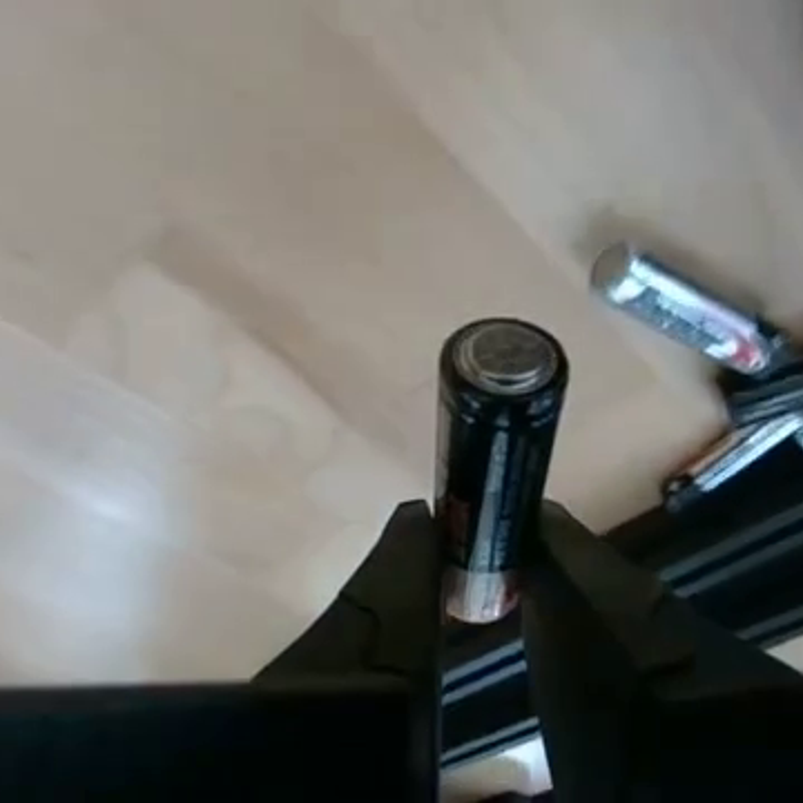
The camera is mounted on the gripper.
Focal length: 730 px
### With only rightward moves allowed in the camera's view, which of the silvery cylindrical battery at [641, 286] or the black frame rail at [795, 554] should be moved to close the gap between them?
The silvery cylindrical battery

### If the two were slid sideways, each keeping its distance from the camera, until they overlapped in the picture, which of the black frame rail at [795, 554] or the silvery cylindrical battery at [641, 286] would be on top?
The silvery cylindrical battery

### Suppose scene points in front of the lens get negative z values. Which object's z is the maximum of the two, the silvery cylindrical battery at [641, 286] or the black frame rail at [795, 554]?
The silvery cylindrical battery

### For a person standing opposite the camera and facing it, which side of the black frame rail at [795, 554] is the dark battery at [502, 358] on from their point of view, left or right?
Right

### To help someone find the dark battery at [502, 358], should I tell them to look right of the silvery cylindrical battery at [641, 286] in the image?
No

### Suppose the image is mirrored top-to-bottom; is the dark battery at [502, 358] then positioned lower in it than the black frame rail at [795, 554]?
Yes

